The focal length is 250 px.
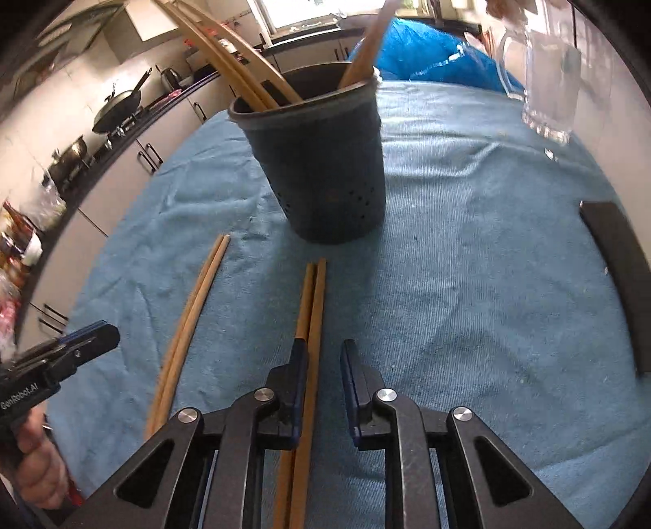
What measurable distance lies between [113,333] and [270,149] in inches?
6.38

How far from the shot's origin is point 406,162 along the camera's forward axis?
19.3 centimetres

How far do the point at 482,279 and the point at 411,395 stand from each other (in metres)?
0.079

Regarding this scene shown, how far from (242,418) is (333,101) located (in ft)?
0.391

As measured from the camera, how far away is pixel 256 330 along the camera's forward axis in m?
0.150

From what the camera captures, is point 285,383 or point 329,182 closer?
point 285,383

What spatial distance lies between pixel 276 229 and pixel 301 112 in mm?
112

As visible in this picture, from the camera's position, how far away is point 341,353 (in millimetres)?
112

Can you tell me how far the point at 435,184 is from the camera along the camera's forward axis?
17.2cm

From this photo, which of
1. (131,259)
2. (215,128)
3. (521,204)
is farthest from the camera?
(215,128)

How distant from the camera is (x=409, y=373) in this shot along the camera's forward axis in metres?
0.115

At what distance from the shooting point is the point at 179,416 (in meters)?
0.063

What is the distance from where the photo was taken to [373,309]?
0.138 meters

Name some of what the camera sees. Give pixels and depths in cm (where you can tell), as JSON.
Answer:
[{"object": "holder", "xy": [321, 162], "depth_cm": 10.9}, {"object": "flat black slab", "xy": [618, 268]}, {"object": "glass mug", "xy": [553, 68]}]

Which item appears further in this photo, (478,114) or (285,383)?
(478,114)

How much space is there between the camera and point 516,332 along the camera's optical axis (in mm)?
106

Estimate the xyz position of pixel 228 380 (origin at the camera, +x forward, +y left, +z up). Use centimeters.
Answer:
(13.7, 5.7, -6.1)

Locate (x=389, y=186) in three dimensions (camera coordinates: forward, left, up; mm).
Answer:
(182, -54, 75)
